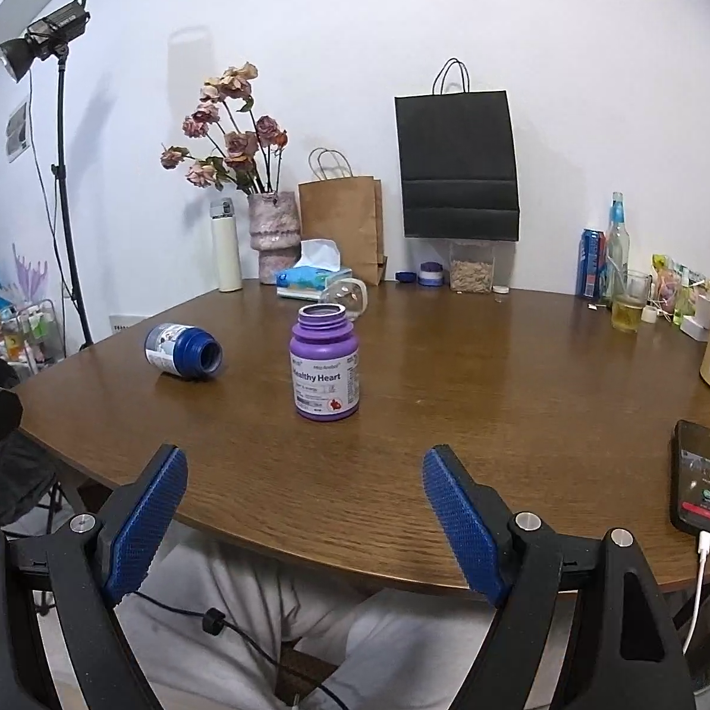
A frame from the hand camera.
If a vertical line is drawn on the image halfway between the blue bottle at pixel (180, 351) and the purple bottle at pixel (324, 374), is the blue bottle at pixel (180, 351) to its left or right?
left
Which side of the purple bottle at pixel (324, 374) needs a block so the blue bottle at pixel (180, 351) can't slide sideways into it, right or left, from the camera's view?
left
